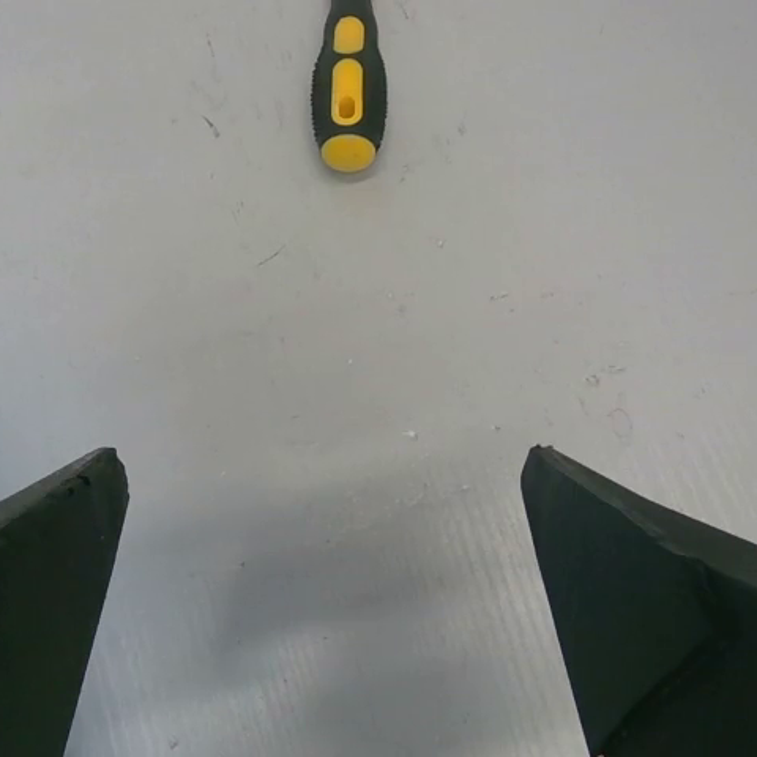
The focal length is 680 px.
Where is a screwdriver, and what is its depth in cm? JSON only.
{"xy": [347, 71], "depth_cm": 25.9}
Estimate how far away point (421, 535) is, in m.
0.240
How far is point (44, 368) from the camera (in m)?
0.267
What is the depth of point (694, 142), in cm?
27.4
